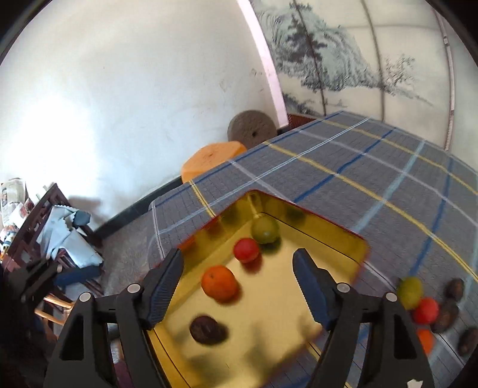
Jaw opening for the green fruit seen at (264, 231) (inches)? 1.4 inches
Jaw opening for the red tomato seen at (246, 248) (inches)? 1.2 inches
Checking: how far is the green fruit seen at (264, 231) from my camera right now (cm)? 22.4 centimeters
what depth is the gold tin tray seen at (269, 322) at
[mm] 164 millimeters
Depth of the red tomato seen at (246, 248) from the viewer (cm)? 21.5 centimeters
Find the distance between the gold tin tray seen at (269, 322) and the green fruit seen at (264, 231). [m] 0.110 meters
